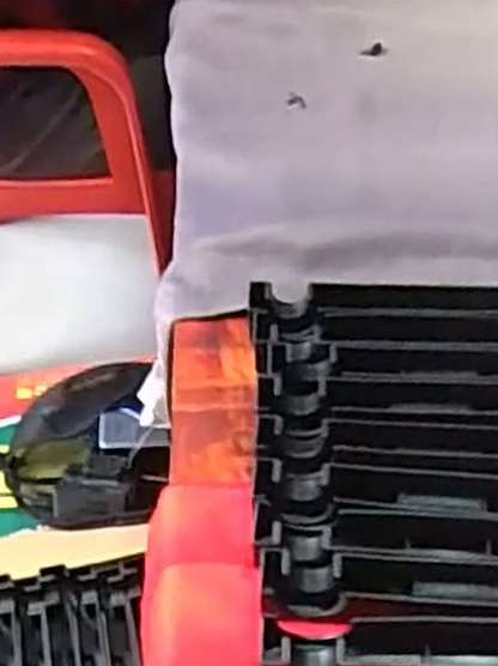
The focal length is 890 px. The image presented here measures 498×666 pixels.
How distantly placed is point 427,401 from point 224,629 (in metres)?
0.165

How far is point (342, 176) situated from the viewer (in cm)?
63.6

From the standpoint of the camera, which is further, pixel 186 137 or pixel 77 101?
pixel 77 101

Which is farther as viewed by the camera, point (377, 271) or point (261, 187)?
point (261, 187)

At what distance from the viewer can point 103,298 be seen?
1447 millimetres

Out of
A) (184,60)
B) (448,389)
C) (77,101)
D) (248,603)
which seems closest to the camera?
(248,603)

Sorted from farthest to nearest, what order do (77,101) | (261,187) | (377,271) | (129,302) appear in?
(129,302) → (77,101) → (261,187) → (377,271)

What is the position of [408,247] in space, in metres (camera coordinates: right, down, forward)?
(0.105, -0.054, 0.593)

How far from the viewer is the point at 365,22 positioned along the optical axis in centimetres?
81.6

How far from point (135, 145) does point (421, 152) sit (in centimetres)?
37.8

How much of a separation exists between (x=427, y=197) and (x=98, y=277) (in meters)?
0.908

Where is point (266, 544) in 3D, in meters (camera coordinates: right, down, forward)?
(0.008, 0.104, 0.430)

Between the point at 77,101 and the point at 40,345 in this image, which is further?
the point at 40,345

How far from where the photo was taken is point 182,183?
663 millimetres

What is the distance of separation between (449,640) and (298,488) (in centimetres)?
10.9

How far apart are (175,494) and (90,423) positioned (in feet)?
1.883

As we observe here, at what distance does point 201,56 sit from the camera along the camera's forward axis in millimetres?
783

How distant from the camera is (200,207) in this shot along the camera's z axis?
0.637m

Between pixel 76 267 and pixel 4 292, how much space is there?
121mm

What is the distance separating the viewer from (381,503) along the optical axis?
1.442 ft

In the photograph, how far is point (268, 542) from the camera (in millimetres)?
430

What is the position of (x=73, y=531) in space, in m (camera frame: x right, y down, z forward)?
(-0.185, 0.209, 0.928)

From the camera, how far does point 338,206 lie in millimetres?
615
